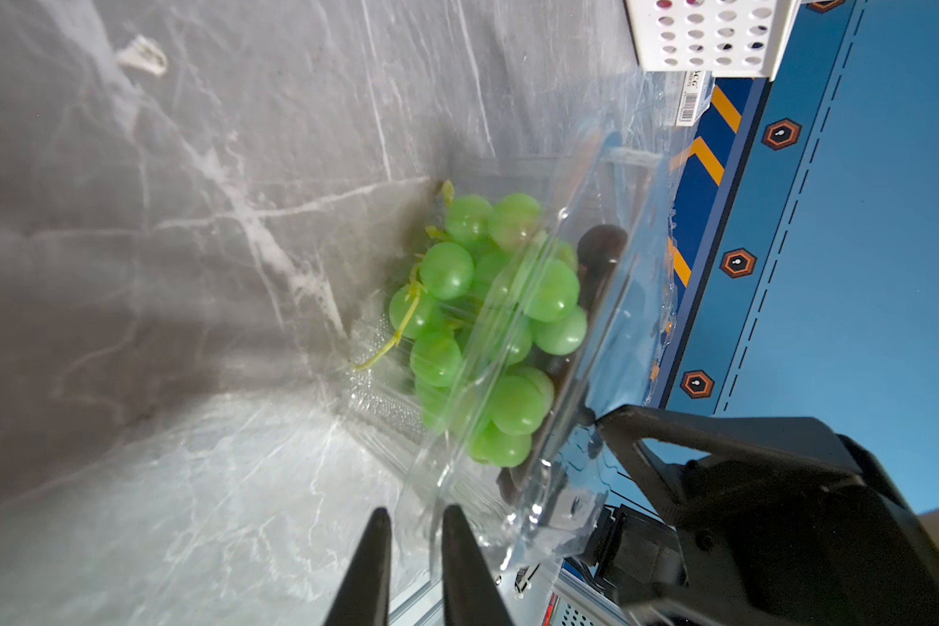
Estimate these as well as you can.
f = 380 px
* **the white basket at (710, 22) range from camera:** 23 cm.
* **the white basket at (710, 22) lateral displacement:** 17 cm right.
* **tool-frame up/down offset to the white basket at (710, 22):** 13 cm up.
